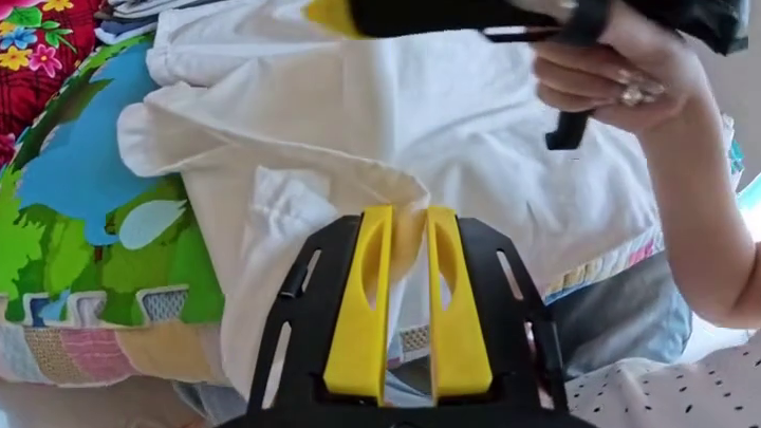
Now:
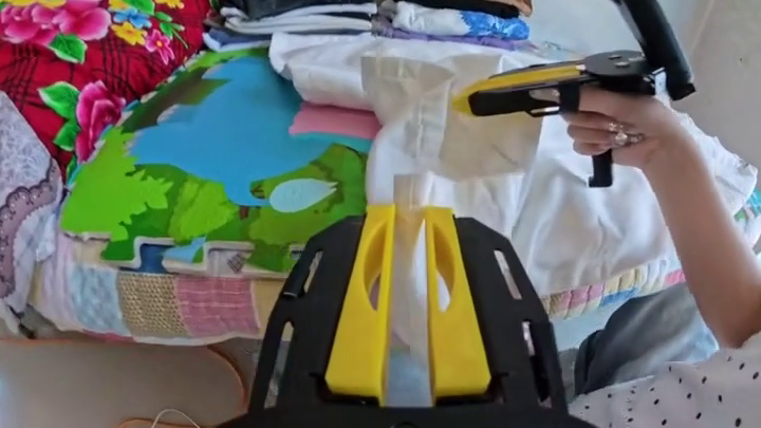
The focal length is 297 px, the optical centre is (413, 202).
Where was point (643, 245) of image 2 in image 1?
[593, 234]
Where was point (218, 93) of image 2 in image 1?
[97, 100]
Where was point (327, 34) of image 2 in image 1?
[221, 0]
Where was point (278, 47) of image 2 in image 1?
[165, 27]
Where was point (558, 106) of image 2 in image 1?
moved
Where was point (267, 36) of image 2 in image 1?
[155, 17]
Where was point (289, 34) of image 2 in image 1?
[178, 9]
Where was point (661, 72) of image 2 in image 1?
moved
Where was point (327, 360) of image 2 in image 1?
on the gripper
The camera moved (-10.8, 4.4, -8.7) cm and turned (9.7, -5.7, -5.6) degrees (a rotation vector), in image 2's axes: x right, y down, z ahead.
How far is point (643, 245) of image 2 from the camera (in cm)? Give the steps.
Same point in image 1: (593, 234)
Lens distortion: too large to triangulate
Depth by eye: about 35.4 cm
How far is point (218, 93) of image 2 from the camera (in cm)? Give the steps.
Same point in image 1: (97, 100)
Lens distortion: too large to triangulate
Depth by eye: about 46.4 cm
